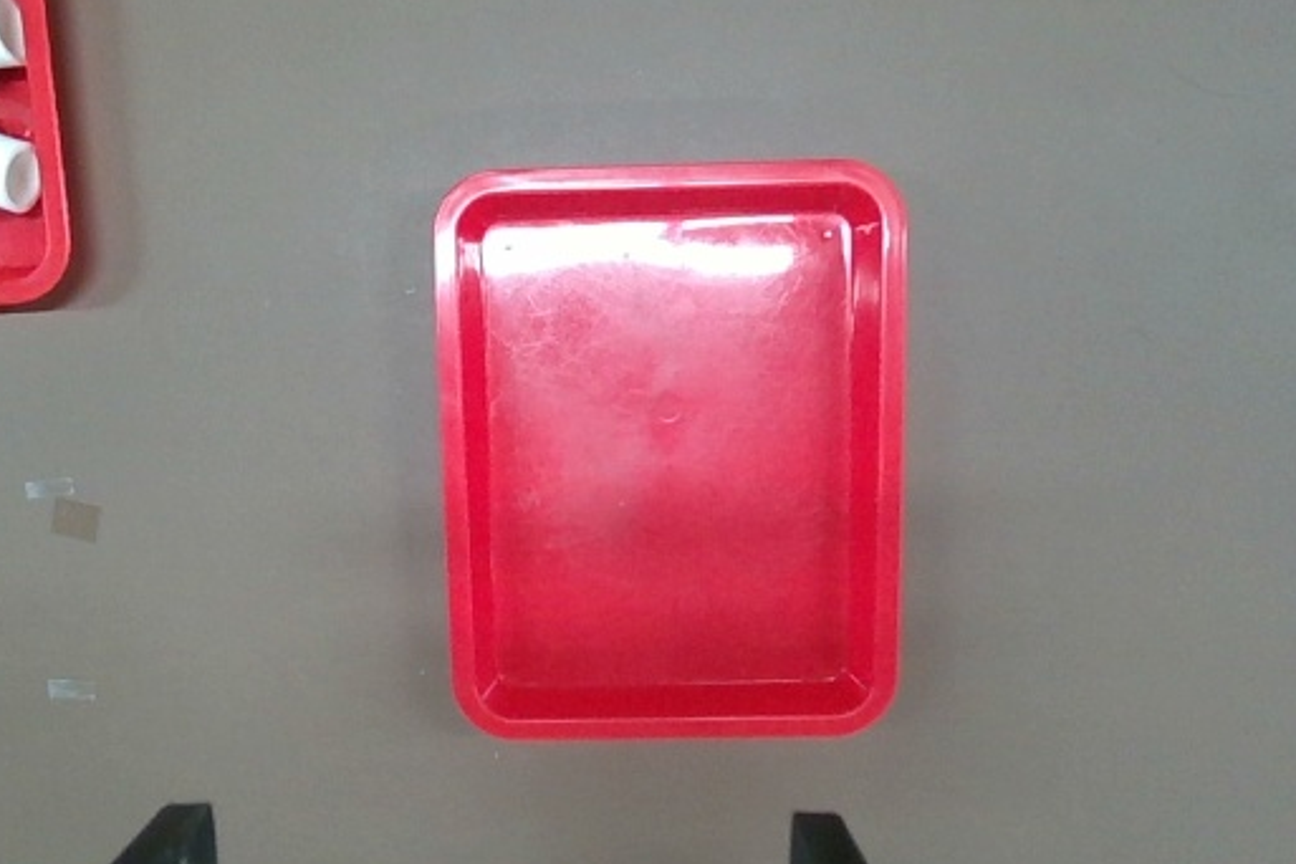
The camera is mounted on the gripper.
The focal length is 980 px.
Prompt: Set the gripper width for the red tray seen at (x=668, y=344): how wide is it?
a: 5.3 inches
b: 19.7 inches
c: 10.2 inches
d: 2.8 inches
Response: c

